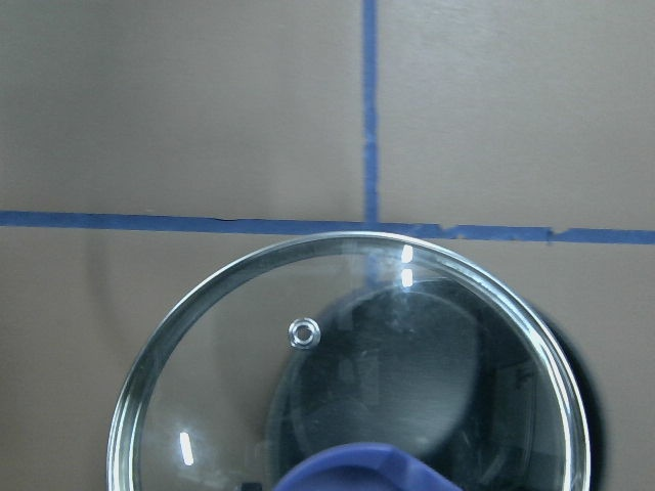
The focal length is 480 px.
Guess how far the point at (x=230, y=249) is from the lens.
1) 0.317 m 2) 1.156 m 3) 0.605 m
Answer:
1
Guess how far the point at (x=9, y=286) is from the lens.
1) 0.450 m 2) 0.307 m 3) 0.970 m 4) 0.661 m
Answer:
2
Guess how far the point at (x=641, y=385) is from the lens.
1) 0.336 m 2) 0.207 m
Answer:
1
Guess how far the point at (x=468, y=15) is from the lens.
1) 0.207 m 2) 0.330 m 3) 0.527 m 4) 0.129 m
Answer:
2
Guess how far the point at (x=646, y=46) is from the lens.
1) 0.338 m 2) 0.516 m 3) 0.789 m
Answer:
1
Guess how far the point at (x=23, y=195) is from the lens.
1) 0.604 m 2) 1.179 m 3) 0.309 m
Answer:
3
